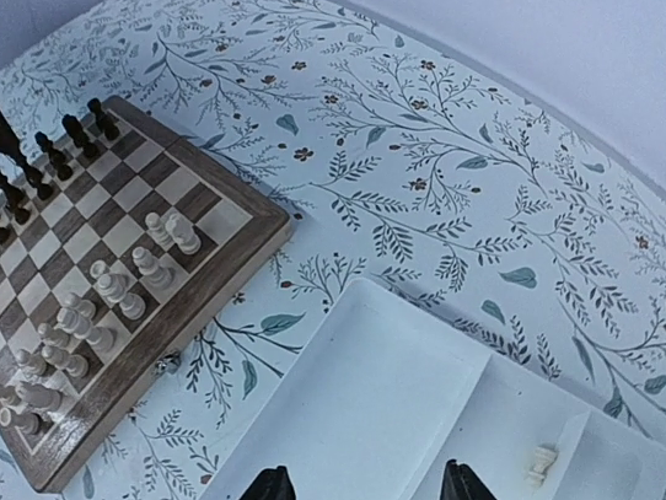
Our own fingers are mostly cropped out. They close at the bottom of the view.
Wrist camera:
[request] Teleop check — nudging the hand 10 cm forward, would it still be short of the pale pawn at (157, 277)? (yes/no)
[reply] Yes
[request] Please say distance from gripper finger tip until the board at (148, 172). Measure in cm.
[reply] 33.0 cm
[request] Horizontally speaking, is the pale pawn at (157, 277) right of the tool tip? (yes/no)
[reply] No
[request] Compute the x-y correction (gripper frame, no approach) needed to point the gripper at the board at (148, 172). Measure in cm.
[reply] Left: 18.4 cm; up: 2.5 cm
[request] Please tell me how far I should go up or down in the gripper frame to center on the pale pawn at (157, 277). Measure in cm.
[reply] Down: 3.1 cm
